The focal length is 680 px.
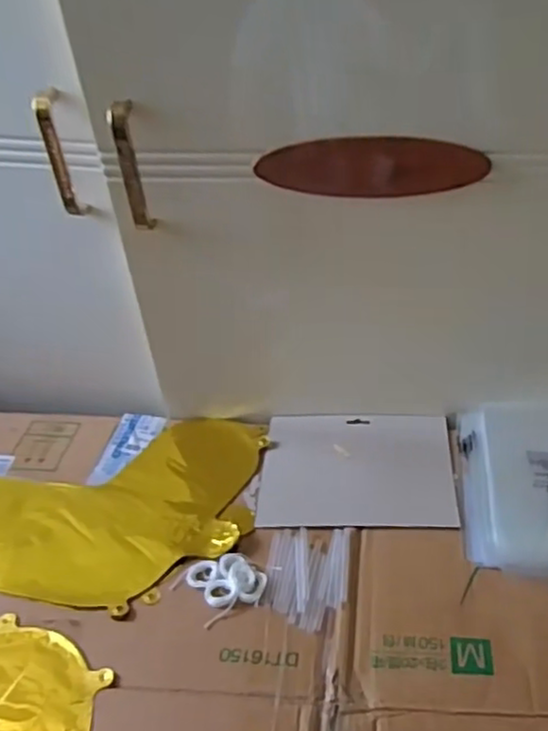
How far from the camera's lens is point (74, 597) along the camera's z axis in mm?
608

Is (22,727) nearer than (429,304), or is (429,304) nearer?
(22,727)

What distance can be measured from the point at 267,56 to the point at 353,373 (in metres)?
0.345

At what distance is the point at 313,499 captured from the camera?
660mm

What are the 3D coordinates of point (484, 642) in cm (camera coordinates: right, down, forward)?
(17.4, 23.0, 51.9)

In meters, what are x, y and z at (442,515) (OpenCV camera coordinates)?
(0.165, 0.148, 0.632)

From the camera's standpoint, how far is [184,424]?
2.588 feet

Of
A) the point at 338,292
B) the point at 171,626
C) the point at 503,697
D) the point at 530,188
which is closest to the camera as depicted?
the point at 503,697

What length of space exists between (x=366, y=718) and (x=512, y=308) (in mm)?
431

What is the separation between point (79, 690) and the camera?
52.1 centimetres

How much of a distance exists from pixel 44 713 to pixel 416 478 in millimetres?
388

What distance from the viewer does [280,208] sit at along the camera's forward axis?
682mm

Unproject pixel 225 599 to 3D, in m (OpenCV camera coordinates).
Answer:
(-0.040, 0.205, 0.576)

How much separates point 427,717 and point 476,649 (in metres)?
0.073

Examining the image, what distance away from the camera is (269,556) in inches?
23.95

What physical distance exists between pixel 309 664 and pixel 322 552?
112 millimetres

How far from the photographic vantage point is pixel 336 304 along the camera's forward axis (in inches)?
28.86

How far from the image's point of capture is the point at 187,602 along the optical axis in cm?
58.0

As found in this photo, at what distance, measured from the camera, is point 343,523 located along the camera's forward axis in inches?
24.99

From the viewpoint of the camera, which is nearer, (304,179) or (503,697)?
(503,697)

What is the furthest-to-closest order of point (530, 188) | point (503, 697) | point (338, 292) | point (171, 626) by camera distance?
point (338, 292) → point (530, 188) → point (171, 626) → point (503, 697)

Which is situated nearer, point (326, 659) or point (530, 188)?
point (326, 659)

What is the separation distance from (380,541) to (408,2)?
54.8cm
